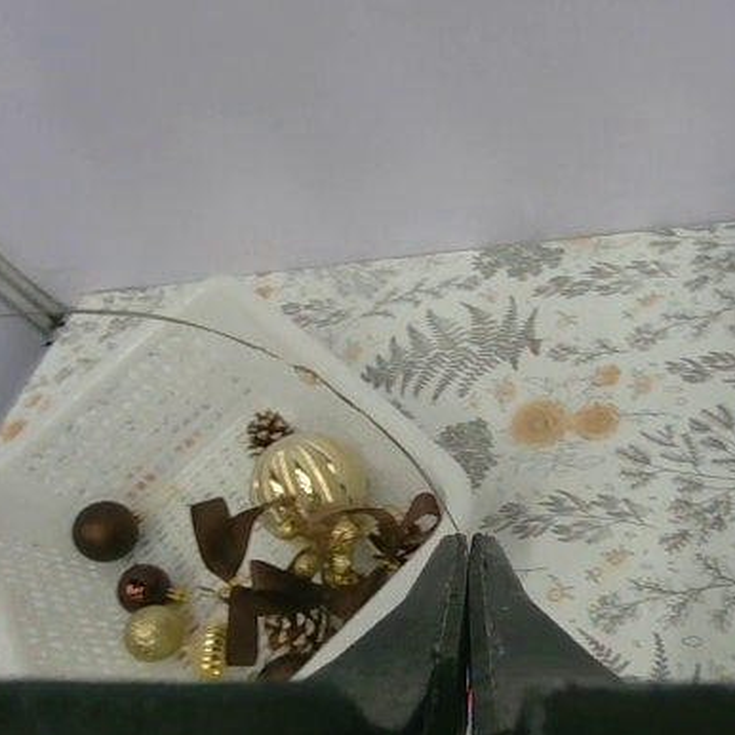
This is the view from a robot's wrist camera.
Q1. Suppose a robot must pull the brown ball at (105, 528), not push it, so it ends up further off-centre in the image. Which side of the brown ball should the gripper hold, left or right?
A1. Left

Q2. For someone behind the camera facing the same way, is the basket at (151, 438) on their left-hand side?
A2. Yes

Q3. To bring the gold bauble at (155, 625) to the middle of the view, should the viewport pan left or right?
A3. Left

